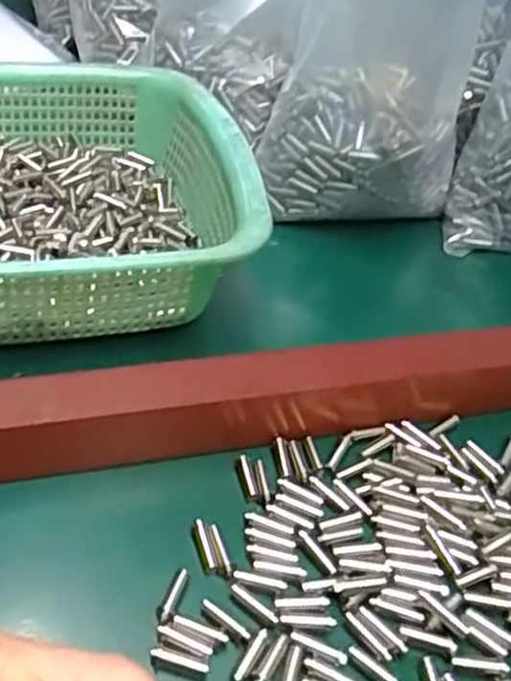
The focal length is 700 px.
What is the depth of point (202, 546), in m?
0.287
